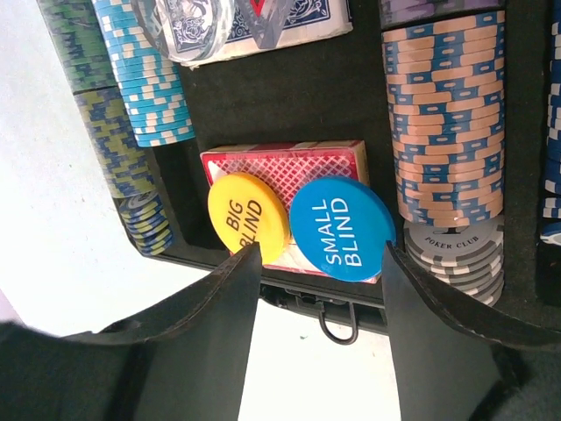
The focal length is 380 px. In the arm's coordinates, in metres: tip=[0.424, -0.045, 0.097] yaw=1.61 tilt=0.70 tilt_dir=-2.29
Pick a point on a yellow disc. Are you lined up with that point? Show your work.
Yellow disc: at (244, 205)
Spot straight below the gripper: (342, 234)
Offset right in the picture: about -0.054 m
Offset up in the picture: about 0.001 m
Picture right, in the arm's axes = (cos(yaw), sin(yaw)) = (cos(1.61), sin(1.61)) = (-0.039, 0.999)
Picture up, in the arm's axes = (-sin(yaw), cos(yaw)) = (-0.999, -0.039)
Move = offset right * picture right + offset up * picture up = -0.054 * (-0.039, 0.999) + 0.001 * (-0.999, -0.039) = (0.001, -0.054) m
New position = tip + move = (0.424, -0.045) + (0.001, -0.054) = (0.425, -0.099) m
Distance to move = sqrt(0.001^2 + (-0.054)^2) = 0.054 m
Lined up (within 0.02 m)? 0.054 >= 0.02, so no
